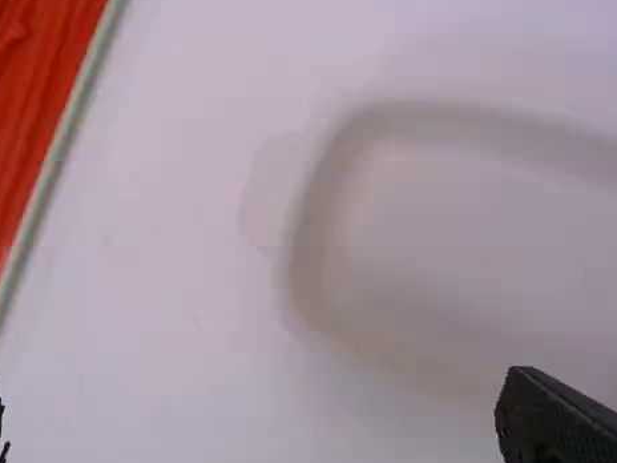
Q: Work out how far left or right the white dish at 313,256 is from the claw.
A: 0.035 m right to line up with the white dish at 313,256.
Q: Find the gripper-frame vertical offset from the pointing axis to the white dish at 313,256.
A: The TCP, moving up or down in the gripper's frame to center on the white dish at 313,256, needs to go 0.077 m down.
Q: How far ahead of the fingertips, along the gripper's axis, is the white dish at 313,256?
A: 0.180 m in the pointing direction.
